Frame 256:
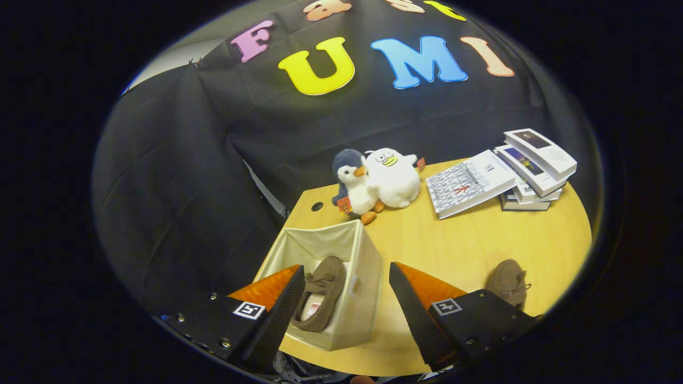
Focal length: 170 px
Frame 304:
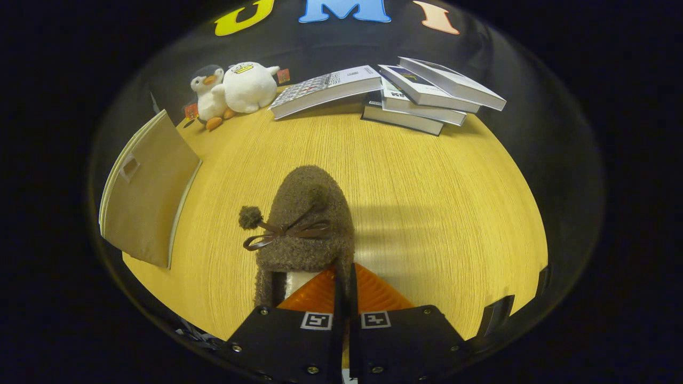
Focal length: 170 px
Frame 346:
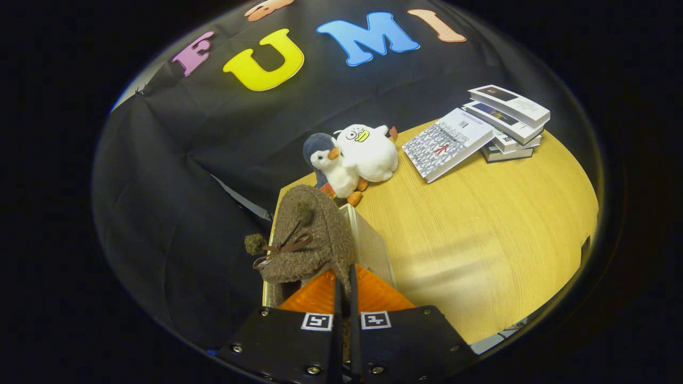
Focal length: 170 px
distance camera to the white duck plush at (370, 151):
43.6 centimeters
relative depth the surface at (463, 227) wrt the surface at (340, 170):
-14.4 centimeters
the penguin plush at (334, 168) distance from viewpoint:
44.9 centimeters
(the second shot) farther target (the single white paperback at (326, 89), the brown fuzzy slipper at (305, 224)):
the single white paperback
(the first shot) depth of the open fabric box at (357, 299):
23.3 centimeters
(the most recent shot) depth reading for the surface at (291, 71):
48.2 centimeters
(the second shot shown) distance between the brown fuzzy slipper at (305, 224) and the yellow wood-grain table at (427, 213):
15.8 centimeters
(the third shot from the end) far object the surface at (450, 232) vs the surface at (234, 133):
the surface at (234, 133)
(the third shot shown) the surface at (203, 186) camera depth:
67.2 centimeters
